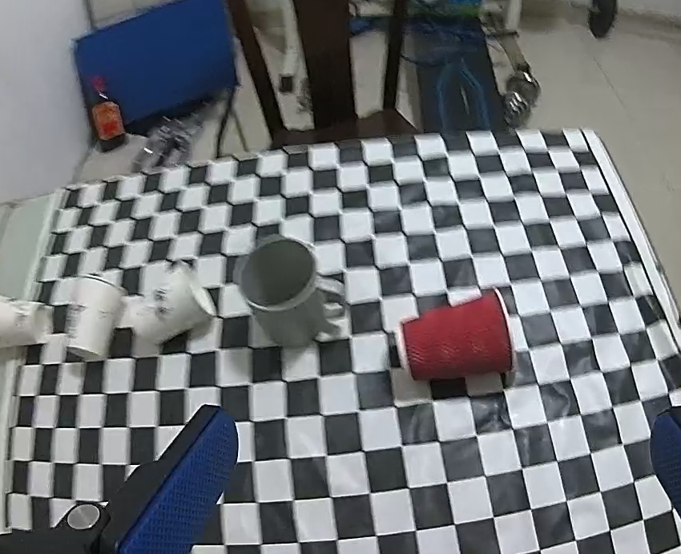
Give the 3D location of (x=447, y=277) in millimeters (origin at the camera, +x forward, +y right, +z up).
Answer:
(581, 127, 0)

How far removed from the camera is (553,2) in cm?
210.5

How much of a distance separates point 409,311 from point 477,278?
0.092 meters

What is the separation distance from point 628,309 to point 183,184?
64.2 centimetres

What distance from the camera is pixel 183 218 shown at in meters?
0.679

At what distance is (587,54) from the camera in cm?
199.0

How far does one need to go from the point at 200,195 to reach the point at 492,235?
1.356ft

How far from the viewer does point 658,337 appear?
49.9 centimetres

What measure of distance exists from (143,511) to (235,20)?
1.109m

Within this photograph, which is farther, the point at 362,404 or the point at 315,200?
the point at 315,200

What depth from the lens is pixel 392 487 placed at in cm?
46.2

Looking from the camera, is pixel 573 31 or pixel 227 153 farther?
pixel 573 31

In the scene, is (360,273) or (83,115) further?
(83,115)

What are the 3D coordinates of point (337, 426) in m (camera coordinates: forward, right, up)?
(0.502, -0.007, -0.155)

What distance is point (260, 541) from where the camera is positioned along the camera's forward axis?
17.54 inches

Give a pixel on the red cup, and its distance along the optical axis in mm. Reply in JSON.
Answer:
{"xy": [458, 335], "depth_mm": 463}

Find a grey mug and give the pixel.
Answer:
(286, 303)

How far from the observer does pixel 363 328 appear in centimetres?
55.8

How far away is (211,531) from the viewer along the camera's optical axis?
45.5 centimetres

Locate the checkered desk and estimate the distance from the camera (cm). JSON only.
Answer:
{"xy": [368, 494], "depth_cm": 46.1}
